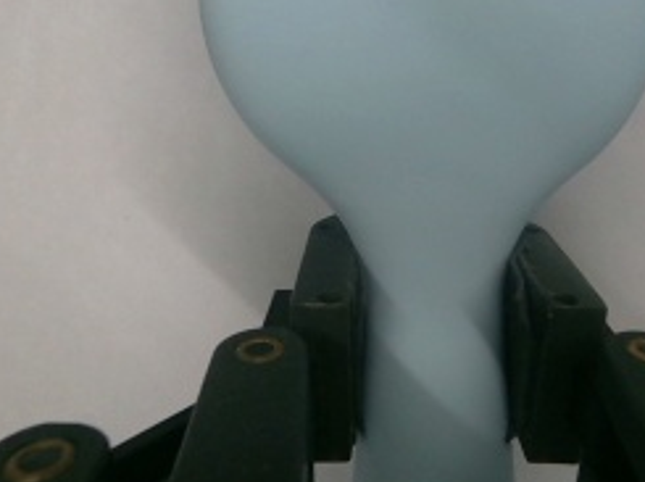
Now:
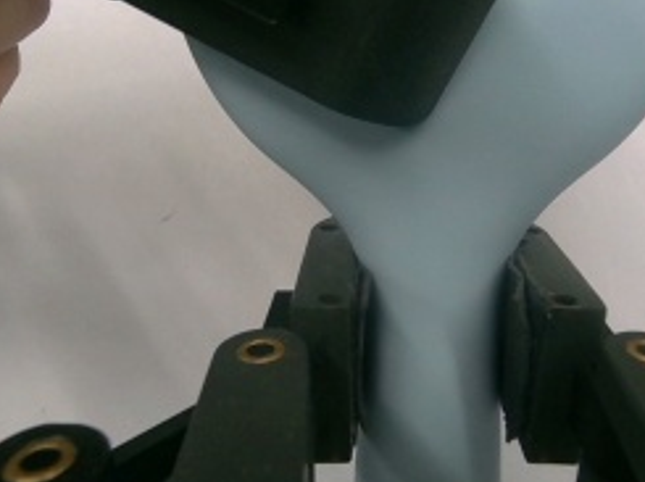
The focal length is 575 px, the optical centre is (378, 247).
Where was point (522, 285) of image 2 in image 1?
on the gripper
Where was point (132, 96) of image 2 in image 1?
out of view
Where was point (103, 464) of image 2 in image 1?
on the gripper
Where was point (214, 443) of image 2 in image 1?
on the gripper
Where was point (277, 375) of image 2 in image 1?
on the gripper
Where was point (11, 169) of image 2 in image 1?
out of view
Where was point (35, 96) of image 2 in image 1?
out of view
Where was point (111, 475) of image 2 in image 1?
on the gripper
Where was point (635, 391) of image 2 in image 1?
on the gripper
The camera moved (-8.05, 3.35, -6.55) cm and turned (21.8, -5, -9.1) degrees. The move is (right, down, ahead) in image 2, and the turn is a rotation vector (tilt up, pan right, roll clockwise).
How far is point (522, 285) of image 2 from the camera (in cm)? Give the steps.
In image 1: it moves with the camera, so can't triangulate
Depth ≈ 8.6 cm
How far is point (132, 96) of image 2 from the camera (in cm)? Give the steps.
In image 1: out of view, so can't triangulate
Depth ≈ 25.1 cm
